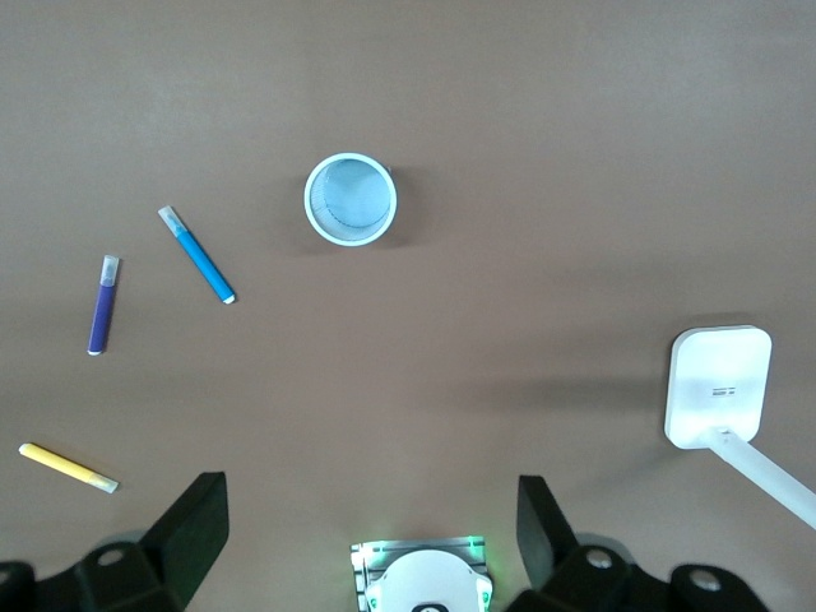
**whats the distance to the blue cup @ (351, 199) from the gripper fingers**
Approximately 44.7 cm

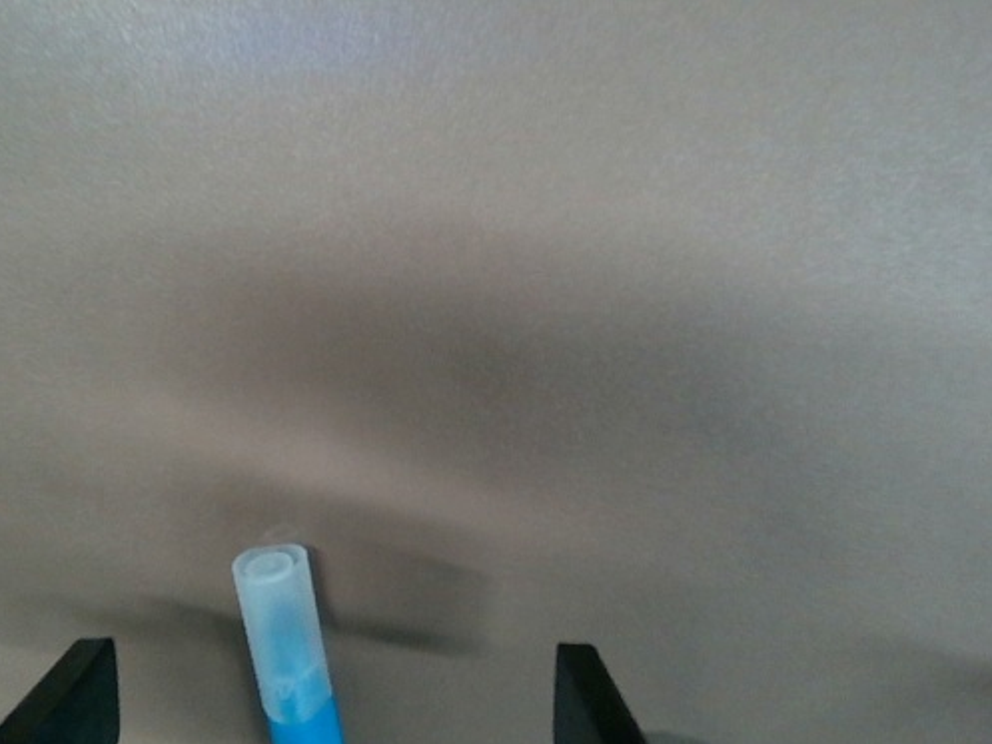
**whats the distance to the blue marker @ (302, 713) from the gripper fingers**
Approximately 1.4 cm

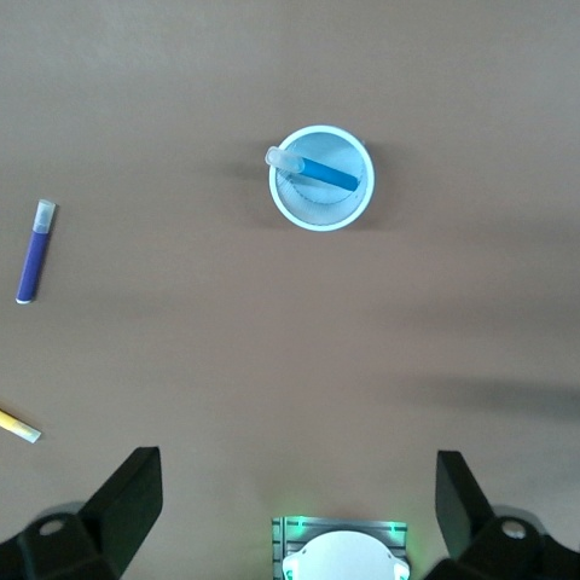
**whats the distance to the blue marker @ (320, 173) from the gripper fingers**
Approximately 31.2 cm

